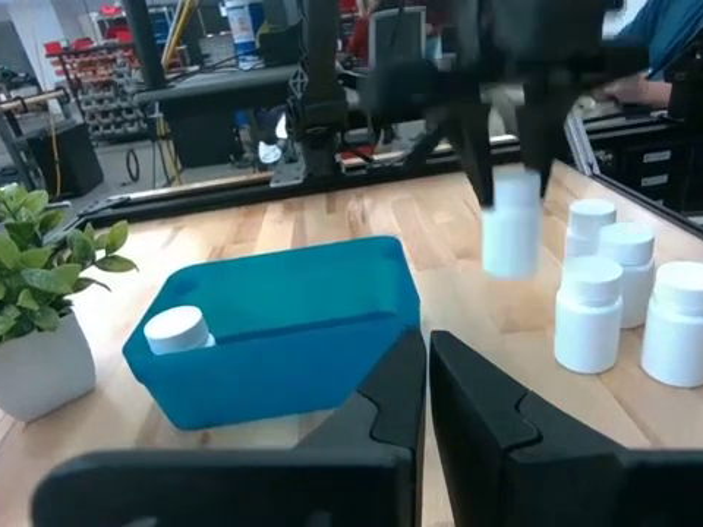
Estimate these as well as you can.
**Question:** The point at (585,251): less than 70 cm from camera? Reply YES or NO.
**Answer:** YES

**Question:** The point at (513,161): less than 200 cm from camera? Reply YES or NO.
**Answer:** YES

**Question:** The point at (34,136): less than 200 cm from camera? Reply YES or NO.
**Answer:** NO

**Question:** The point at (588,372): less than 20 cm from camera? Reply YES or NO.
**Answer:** NO

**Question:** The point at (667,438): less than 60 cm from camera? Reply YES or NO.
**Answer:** YES

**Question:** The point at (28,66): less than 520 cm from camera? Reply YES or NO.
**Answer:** YES

